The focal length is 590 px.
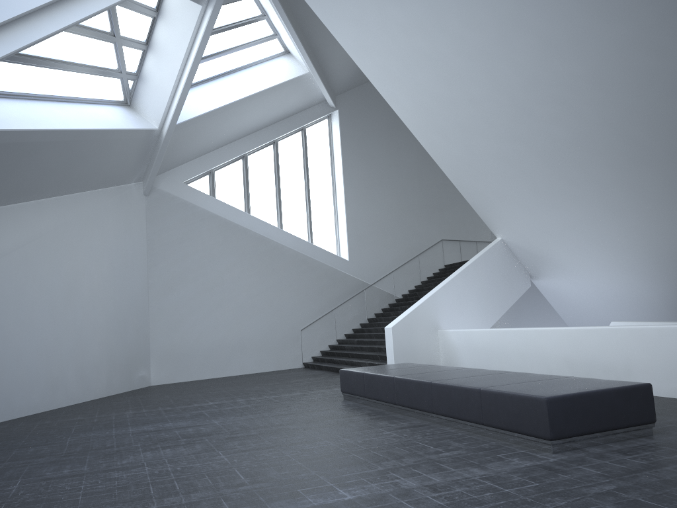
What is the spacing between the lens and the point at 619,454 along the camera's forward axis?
18.9ft

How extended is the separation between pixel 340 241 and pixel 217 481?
16.8 meters

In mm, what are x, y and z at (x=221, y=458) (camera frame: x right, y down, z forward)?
(-1345, 2359, 6760)

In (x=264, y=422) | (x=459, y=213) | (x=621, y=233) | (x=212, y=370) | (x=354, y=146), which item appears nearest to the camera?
(x=264, y=422)

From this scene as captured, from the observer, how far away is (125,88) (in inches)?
595

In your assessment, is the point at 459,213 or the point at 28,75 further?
the point at 459,213

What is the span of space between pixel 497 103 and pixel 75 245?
10.1m

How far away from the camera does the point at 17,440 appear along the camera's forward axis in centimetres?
900

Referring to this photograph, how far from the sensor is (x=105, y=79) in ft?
46.5

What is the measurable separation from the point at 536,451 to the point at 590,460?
0.62m

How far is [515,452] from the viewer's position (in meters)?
6.12

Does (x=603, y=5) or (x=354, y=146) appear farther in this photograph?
(x=354, y=146)

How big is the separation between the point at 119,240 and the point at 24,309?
4.14 m

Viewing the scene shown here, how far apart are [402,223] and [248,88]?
8.74 m

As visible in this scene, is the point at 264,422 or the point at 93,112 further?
the point at 93,112

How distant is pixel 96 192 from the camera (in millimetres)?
15135

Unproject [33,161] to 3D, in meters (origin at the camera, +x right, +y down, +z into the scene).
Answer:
(-6.18, -1.87, 11.88)

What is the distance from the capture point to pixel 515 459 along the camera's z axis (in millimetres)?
5844

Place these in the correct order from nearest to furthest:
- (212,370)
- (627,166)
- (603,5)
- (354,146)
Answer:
(603,5)
(627,166)
(212,370)
(354,146)

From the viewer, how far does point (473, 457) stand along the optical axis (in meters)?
6.04

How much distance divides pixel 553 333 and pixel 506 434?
5.14 meters

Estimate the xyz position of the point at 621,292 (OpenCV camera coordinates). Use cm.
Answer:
(762, 104, 1577)

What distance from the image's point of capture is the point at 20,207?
12.5m
